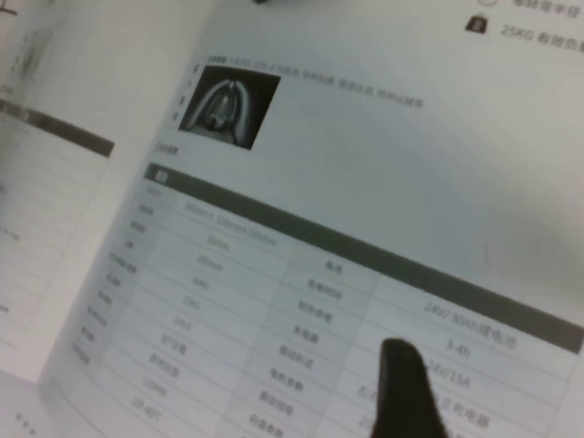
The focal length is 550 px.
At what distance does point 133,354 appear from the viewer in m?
0.235

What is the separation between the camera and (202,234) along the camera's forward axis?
0.770 feet

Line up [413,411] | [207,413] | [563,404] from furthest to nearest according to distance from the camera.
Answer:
[207,413], [563,404], [413,411]

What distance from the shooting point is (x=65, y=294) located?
0.892 ft

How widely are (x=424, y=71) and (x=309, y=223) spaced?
0.071 meters

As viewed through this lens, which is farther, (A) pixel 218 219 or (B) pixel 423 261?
(A) pixel 218 219

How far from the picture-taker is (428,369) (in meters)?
0.183

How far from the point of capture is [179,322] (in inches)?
8.92

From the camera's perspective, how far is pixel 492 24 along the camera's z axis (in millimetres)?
204

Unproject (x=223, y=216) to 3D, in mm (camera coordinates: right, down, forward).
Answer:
(-28, -6, 232)

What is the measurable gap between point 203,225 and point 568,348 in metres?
0.144

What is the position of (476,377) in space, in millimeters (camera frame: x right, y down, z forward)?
(60, 47, 180)

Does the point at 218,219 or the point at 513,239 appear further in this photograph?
the point at 218,219

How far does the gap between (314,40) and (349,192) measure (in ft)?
0.242

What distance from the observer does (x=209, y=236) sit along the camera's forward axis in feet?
0.763

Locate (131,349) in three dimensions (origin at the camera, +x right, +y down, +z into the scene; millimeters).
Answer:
(-67, 51, 236)

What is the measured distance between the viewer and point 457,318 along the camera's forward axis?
185 millimetres

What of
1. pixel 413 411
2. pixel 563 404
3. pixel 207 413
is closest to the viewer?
pixel 413 411

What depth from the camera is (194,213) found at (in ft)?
0.790

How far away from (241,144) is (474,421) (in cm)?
14.1

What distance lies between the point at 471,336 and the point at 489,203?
0.046 m

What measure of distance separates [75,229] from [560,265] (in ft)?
0.722
